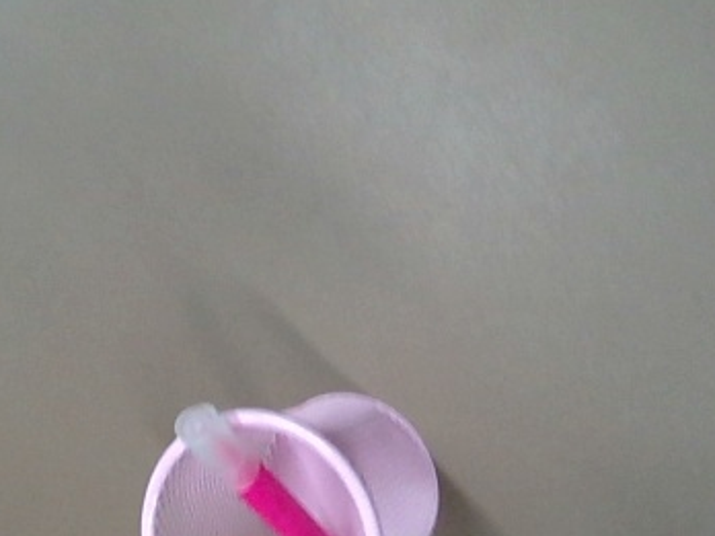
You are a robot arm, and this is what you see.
how far away is the marker at 296,520 from the camera in this shot
A rough figure will do. Say it as you would aloud. -> Thirty centimetres
Let me know the depth of the surface at 596,25. A rough figure will do. Say it as you would aloud. -> Thirty-three centimetres
What depth would a depth sensor at the camera report for the surface at 40,522? A rough figure will do. Say it as you would aloud. -> Forty-one centimetres
What's the distance to the surface at 535,21 from the camera position? A rough figure will do. Say it as you would aloud. -> Thirty-three centimetres
Work out how far the surface at 33,424 is from the camera's viewpoint. A rough figure will do. Say it as you would aloud. -> Forty-one centimetres
Would the surface at 713,21 be more than 20 centimetres from the camera in this shot? True or false? -> True
